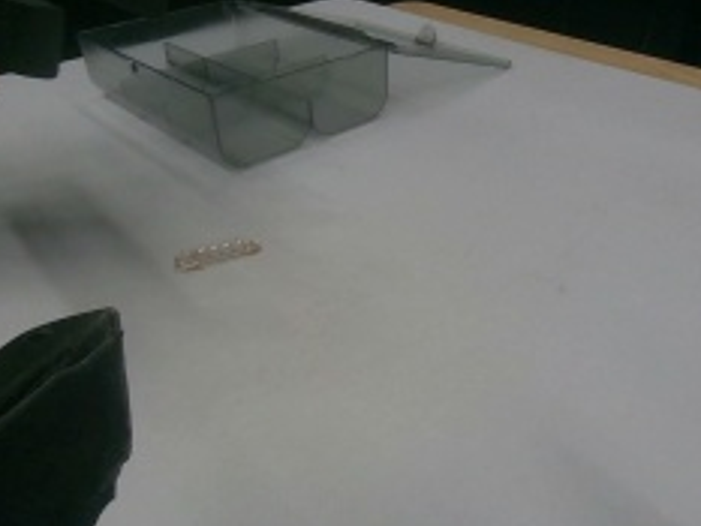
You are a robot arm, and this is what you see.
nearest to cam (the surface at (13, 449)|the surface at (230, 238)): surface at (13, 449)
distance from the surface at (230, 238) to the surface at (163, 425) (inches): 4.5
depth at the surface at (257, 154) (inches): 14.7
the surface at (133, 25) range from camera (inches): 18.4
which farther the surface at (389, 133) or the surface at (163, 425): surface at (389, 133)
distance camera to the surface at (383, 497) (inches): 7.3
distance from the surface at (257, 154) to the surface at (383, 497) (inches): 9.2
